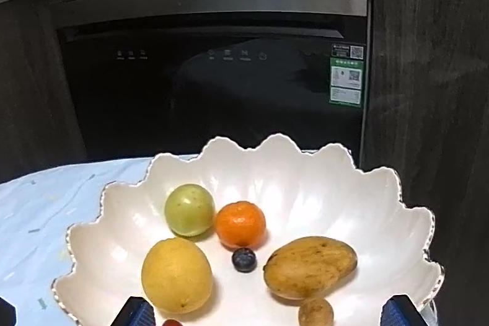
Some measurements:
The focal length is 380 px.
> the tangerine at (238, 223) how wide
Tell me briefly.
The tangerine at (238, 223) measures 4.5 centimetres across.
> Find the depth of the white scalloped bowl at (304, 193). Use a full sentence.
From the lens, the white scalloped bowl at (304, 193) is about 37.3 centimetres away.
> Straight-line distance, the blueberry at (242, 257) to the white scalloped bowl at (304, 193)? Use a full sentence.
The Euclidean distance from the blueberry at (242, 257) to the white scalloped bowl at (304, 193) measures 9.6 centimetres.
